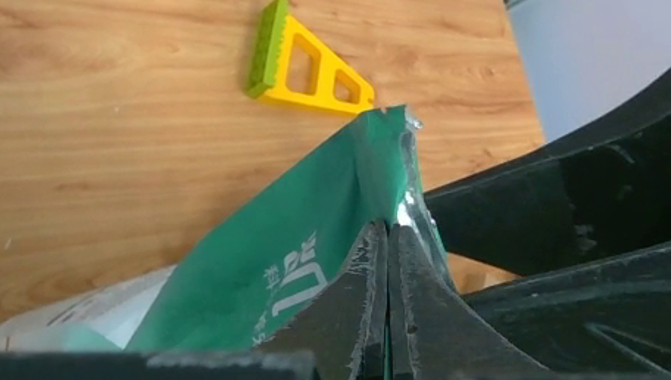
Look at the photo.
Query: So how far away from us is the surface at (271, 106) in this picture?
Result: 589 mm
Query: So how far away from us is the surface at (16, 226) in this picture?
Result: 436 mm
Query: So how far away from us is the surface at (655, 283) in this picture?
Result: 128 mm
Query: So how far away from us is the surface at (595, 170) in this picture?
Result: 172 mm
Query: So how far away from us is the surface at (359, 55) in this picture?
Result: 680 mm
Query: So how far away from us is the surface at (489, 212) in this picture?
Result: 177 mm
